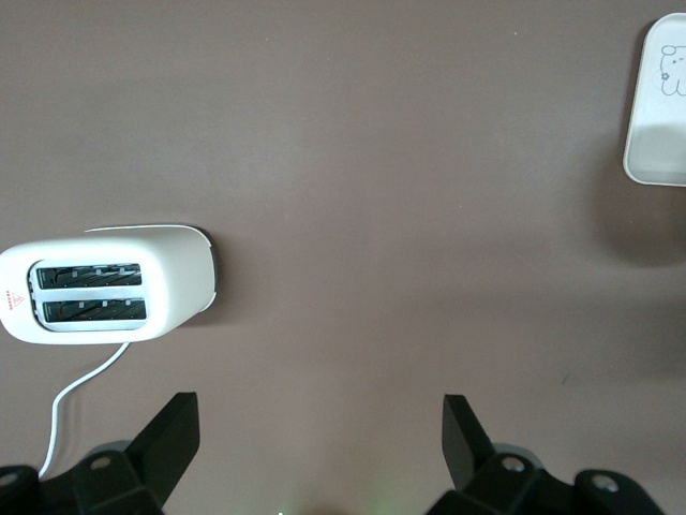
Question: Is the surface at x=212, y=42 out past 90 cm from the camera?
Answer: No.

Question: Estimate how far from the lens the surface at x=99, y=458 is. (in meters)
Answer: 0.107 m.

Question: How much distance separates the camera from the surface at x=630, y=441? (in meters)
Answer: 0.653 m.

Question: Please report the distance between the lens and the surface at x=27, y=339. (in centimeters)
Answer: 51.0 cm.

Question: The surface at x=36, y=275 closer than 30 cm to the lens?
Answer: No.

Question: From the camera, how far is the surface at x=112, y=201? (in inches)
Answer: 24.8 in.

